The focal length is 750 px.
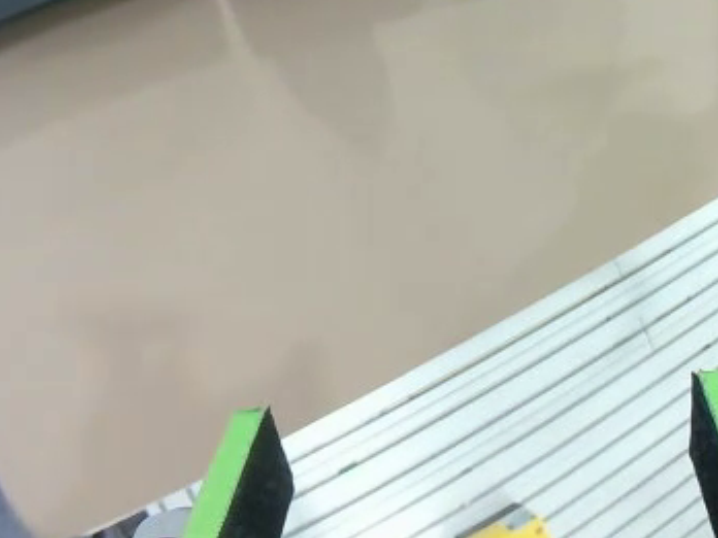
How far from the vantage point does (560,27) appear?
608 millimetres

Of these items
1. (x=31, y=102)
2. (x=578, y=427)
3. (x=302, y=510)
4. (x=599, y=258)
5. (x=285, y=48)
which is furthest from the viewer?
(x=578, y=427)

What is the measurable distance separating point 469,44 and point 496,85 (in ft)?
0.13

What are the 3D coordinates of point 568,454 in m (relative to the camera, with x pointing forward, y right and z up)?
(0.737, 0.211, -0.195)

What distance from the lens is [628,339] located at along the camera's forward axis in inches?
29.79

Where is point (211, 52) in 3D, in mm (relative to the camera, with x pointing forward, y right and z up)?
(545, -115, 161)

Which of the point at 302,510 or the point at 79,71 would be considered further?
the point at 302,510

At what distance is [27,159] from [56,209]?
0.04 m

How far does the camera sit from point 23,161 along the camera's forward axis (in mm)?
512

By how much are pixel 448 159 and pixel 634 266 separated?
0.987 ft

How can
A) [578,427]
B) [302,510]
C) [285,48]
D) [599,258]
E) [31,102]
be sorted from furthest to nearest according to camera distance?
[578,427] > [302,510] > [599,258] > [285,48] > [31,102]

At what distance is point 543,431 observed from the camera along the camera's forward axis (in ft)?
2.40

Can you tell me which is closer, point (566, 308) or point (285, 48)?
point (285, 48)

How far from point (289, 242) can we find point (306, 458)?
23.8cm

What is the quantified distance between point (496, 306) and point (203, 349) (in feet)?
0.75

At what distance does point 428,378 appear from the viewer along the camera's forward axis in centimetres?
71.2

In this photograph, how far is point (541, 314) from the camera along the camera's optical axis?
73.8 cm

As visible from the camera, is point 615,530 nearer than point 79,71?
No

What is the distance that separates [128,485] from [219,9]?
0.36 meters

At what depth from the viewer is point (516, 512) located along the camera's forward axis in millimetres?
701

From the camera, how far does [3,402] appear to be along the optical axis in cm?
50.1

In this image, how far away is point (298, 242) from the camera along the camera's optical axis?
1.814 feet

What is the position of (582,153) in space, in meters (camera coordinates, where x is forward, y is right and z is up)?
(0.606, 0.188, 0.097)
